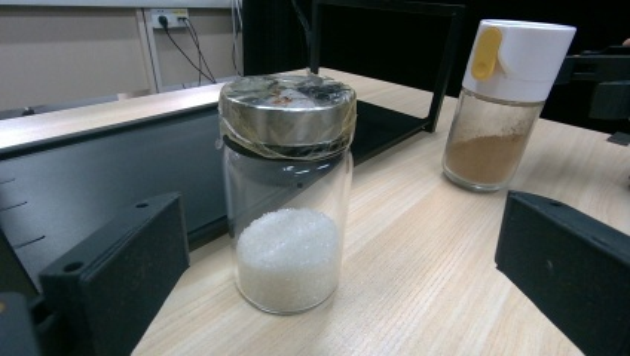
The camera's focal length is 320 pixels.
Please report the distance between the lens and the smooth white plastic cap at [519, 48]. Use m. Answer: Looks like 0.218 metres.
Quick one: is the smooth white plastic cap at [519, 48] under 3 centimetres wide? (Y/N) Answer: N
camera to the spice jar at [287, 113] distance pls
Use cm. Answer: That's 11.6 centimetres.
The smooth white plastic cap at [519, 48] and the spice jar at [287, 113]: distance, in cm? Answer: About 19.2 centimetres, straight-line.
